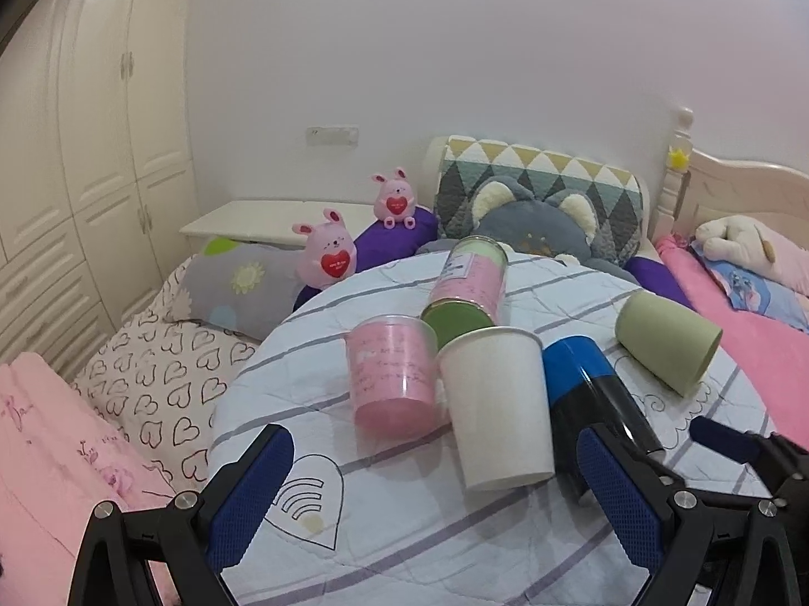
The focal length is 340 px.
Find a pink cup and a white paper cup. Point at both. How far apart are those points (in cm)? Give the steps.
Pink cup: at (392, 351), depth ≈ 22.6 cm
White paper cup: at (491, 369), depth ≈ 19.8 cm
Difference across the image ≈ 6.2 cm
Depth difference = 22.6 - 19.8 = 2.8 cm
Straight-line distance = √(difference across the image² + depth difference²) = √(6.2² + 2.8²) = 6.8 cm
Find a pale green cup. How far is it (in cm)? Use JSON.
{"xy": [670, 339], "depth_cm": 26.3}
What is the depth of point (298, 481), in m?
0.20
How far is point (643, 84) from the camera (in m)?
0.78
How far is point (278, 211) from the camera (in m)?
1.32
